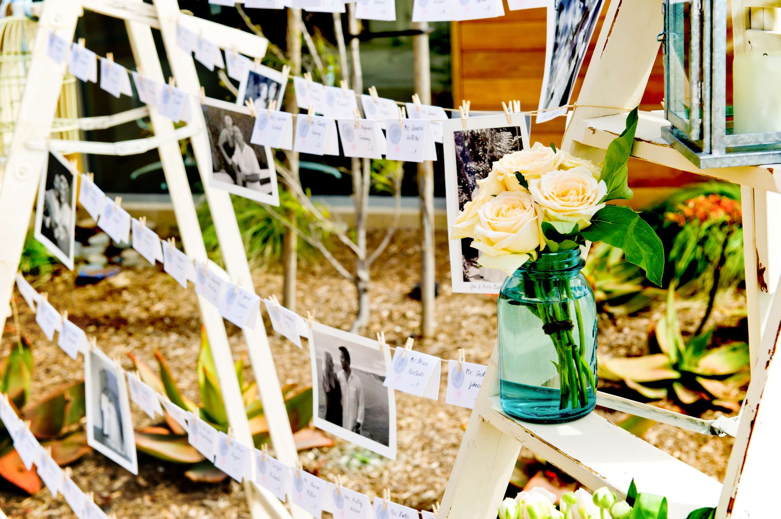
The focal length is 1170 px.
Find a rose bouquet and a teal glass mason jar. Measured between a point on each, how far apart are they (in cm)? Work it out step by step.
Rose bouquet: at (549, 229), depth ≈ 108.8 cm
Teal glass mason jar: at (547, 339), depth ≈ 114.8 cm
Difference across the image ≈ 10.8 cm
Depth difference = 114.8 − 108.8 = 6.0 cm
Total distance = √(difference across the image² + depth difference²) = √(10.8² + 6.0²) = 12.4 cm
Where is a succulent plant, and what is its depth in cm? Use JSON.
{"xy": [216, 414], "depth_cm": 232.1}
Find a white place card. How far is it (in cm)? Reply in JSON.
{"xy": [415, 373], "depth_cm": 136.9}
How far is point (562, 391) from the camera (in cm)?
114.6
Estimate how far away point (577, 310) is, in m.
1.136
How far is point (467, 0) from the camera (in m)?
1.310
